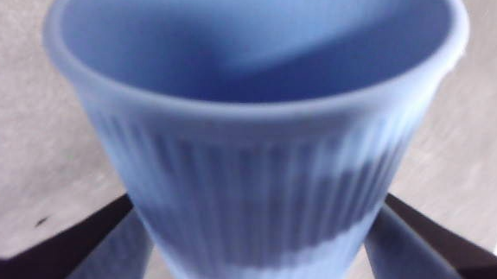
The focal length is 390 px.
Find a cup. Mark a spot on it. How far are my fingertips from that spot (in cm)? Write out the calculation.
Where the fingertips would meet: at (259, 187), depth ≈ 13.4 cm
Cup: at (262, 123), depth ≈ 5.4 cm
Ahead = object depth - fingertip depth = 5.4 - 13.4 = -8.0 cm
Right of the fingertips ≈ 0.0 cm
Down from the fingertips ≈ -2.4 cm
Total distance = sqrt(ahead^2 + right^2 + down^2) = sqrt((-8.0)^2 + 0.0^2 + (-2.4)^2) = 8.4 cm
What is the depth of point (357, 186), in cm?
7.1
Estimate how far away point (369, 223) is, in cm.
9.3
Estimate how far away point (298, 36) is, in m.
0.122
